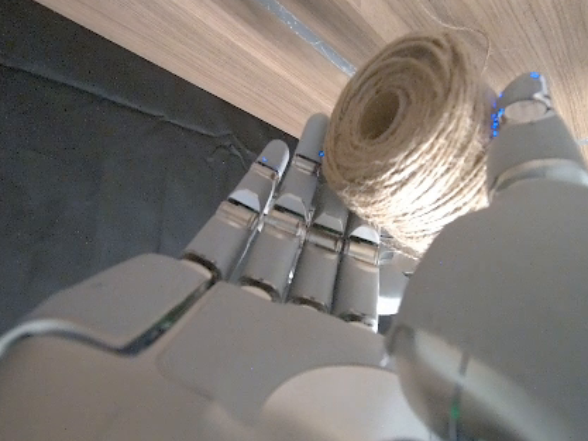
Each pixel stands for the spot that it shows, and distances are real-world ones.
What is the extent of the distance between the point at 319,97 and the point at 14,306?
0.512 meters

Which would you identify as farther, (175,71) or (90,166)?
(175,71)

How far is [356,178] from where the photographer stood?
0.111 meters

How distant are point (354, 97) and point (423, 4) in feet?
0.937

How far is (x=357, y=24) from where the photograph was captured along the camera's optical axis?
1.210ft

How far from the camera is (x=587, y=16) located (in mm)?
290

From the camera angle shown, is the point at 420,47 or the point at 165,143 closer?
the point at 420,47

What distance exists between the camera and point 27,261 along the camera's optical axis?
454 millimetres

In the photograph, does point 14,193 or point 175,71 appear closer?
point 14,193

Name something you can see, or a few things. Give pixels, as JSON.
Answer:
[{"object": "spool", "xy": [413, 135]}]

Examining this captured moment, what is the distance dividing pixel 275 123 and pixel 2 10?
1.328 feet

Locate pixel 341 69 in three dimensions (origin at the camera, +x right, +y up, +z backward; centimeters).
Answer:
(7.2, 20.2, -45.8)

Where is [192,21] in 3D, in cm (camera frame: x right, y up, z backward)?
(-12.7, 23.5, -42.9)

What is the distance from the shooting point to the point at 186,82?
578 mm

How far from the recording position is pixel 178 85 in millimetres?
569

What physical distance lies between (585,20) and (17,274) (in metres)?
0.715

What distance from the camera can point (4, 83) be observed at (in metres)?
0.446

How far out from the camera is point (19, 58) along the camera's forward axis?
1.483 feet
